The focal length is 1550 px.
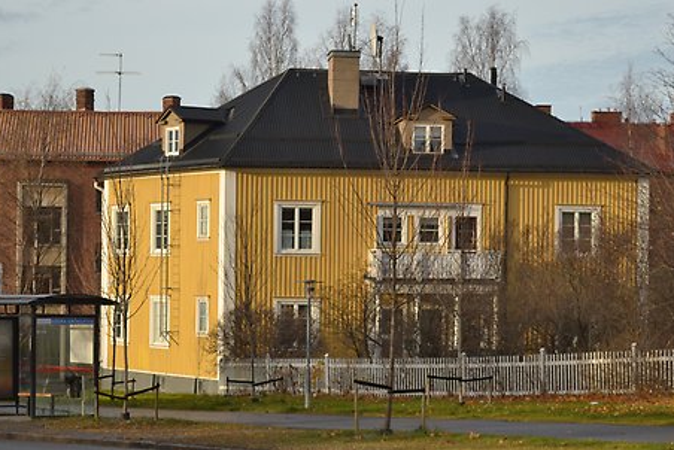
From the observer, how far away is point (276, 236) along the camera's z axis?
51.8 m

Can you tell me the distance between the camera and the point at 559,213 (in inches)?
2079

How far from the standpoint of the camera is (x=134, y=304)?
56347mm

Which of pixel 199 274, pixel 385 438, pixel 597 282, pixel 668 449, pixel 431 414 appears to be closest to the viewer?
pixel 668 449

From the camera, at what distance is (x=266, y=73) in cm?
7665

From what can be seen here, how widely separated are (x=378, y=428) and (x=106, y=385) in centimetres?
2919

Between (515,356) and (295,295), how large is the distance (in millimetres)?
10937

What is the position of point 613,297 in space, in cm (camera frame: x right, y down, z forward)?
(782, 205, 4377)

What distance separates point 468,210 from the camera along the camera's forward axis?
5188 centimetres

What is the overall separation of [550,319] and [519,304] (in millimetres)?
1260

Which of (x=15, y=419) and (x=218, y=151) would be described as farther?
(x=218, y=151)

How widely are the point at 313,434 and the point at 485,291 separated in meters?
20.4

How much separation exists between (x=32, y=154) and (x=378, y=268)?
90.3 ft

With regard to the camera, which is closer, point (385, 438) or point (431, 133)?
point (385, 438)

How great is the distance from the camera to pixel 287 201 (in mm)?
51833

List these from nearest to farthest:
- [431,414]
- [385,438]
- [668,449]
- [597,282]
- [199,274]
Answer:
[668,449] → [385,438] → [431,414] → [597,282] → [199,274]

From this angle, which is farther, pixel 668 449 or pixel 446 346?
pixel 446 346

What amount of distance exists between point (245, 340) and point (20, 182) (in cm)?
2508

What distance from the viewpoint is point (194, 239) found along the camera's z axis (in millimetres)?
53597

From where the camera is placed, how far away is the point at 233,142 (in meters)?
52.3

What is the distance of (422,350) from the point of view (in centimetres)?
4599

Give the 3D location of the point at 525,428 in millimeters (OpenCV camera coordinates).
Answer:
(3635, 3922, 29822)

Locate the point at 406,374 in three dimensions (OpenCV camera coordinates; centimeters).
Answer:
(193, 417, 4315)
